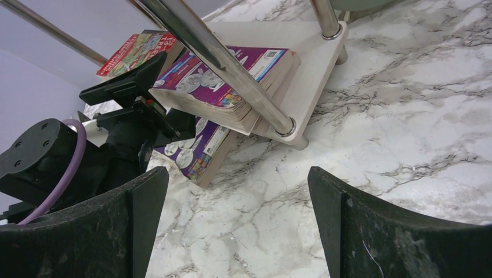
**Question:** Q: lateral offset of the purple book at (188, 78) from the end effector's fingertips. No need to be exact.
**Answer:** Left: 8 centimeters

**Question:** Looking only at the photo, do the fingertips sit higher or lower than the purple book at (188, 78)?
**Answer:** Lower

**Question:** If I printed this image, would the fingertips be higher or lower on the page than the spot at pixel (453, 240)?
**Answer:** Higher

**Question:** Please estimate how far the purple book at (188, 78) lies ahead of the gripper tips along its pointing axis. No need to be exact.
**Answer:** 22 centimeters

